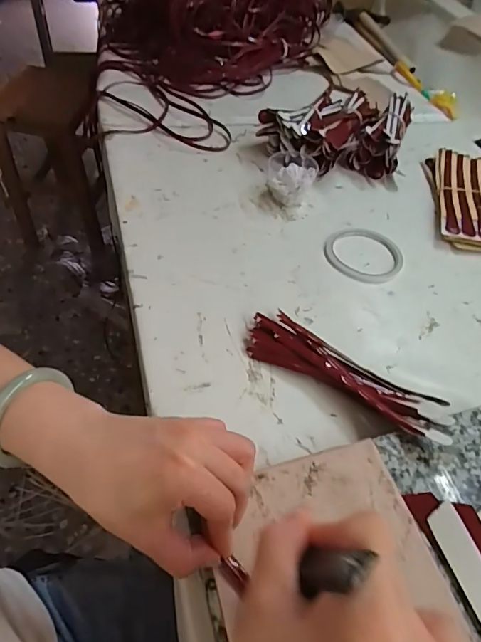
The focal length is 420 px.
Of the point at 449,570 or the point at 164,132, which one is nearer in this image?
the point at 449,570

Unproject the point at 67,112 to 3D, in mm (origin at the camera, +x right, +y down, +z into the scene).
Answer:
(-539, -647, 1309)

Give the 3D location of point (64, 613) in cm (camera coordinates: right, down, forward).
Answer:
(-14.6, 24.3, 35.0)

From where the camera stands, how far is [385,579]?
158mm

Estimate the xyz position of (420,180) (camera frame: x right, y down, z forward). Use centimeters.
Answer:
(26.4, -20.6, 61.7)

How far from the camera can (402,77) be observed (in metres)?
0.840

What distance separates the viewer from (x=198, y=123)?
2.215 ft

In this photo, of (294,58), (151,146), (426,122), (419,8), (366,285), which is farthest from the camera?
(419,8)

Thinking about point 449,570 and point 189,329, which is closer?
point 449,570

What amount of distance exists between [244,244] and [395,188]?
0.257m

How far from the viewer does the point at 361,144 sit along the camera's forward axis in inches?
23.56

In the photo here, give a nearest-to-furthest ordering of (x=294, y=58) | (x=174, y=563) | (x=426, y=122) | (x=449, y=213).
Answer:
(x=174, y=563) < (x=449, y=213) < (x=426, y=122) < (x=294, y=58)

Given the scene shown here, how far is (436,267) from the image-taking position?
0.512 meters

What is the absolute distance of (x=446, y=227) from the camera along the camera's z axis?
534 millimetres

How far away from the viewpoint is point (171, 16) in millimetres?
792

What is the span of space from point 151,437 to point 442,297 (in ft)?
1.249

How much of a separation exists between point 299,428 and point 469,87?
2.688ft

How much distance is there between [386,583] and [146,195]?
19.86 inches

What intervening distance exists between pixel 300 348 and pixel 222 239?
0.187 metres

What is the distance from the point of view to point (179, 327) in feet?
1.387

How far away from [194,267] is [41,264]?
3.793 feet

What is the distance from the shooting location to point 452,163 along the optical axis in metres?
0.612
